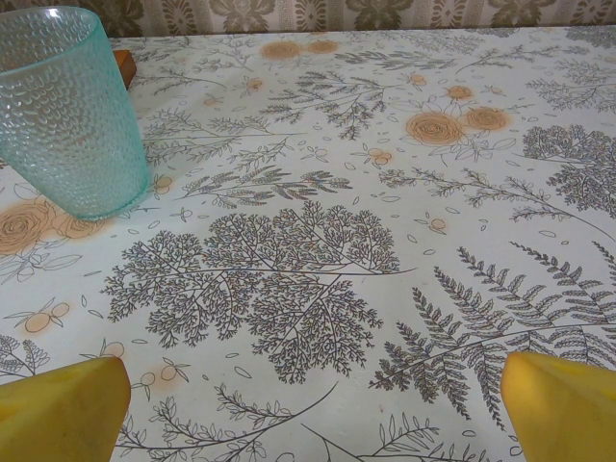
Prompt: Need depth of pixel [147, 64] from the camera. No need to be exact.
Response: 14 inches

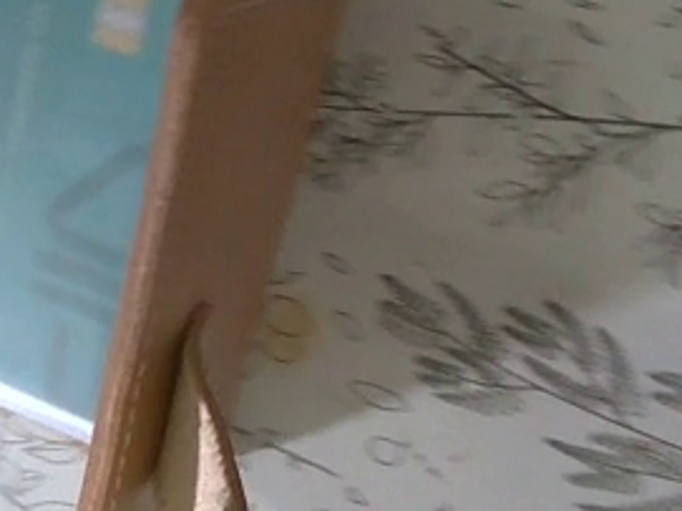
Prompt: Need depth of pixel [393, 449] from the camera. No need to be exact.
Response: 8 inches

